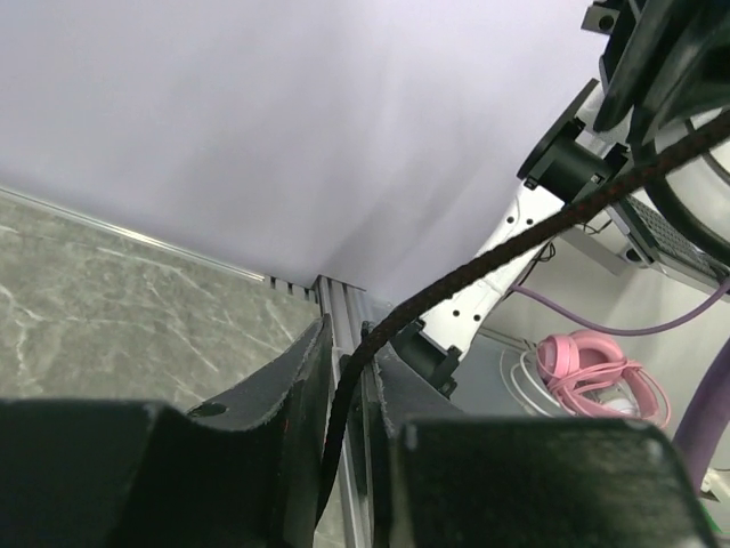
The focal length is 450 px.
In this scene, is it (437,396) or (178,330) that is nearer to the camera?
(437,396)

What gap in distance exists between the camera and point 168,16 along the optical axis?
52.4cm

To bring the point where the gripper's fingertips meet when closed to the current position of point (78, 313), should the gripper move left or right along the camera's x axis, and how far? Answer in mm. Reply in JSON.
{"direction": "left", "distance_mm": 293}

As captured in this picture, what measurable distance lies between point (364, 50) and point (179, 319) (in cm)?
41.3

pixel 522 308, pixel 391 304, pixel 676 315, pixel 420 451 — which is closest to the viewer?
pixel 420 451

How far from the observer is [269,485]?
0.061m

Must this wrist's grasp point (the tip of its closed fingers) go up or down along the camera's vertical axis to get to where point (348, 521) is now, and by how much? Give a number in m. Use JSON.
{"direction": "down", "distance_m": 0.218}

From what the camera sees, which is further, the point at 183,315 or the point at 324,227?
the point at 324,227

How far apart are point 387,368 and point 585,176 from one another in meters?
0.416

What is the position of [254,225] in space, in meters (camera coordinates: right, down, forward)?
(-0.169, -0.080, 0.696)

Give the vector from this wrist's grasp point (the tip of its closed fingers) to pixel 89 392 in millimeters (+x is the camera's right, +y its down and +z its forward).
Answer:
(-243, 87, 252)

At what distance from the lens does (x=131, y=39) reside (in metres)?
0.531

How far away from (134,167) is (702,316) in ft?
4.390

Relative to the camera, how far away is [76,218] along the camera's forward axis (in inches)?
22.82

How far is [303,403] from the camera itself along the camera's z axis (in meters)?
0.089

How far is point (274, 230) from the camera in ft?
2.314

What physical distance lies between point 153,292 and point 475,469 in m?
0.574

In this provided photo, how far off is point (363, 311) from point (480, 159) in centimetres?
30.8

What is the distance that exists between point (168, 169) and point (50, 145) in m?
0.146

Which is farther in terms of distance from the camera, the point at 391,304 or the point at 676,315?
the point at 676,315

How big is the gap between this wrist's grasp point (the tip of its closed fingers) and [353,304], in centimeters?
60.4

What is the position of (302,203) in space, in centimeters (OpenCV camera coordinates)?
(-9.3, -11.2, 68.8)

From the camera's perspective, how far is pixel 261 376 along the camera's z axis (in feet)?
0.314

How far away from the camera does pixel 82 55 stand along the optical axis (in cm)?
53.2

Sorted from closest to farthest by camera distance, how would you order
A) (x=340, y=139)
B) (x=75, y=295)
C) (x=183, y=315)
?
1. (x=75, y=295)
2. (x=183, y=315)
3. (x=340, y=139)

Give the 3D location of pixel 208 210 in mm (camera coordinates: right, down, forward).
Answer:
(-233, -99, 668)

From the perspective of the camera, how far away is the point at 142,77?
21.84 inches
